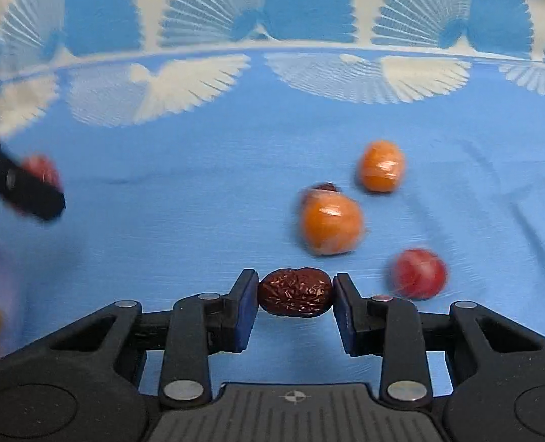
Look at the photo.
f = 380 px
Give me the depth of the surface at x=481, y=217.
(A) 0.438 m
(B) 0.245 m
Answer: B
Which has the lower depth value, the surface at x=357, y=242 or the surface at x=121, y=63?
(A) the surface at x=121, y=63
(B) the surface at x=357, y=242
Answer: B
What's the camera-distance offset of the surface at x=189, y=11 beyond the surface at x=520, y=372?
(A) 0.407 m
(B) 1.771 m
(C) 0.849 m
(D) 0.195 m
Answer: A
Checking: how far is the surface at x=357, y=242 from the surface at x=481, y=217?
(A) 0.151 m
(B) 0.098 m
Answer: B
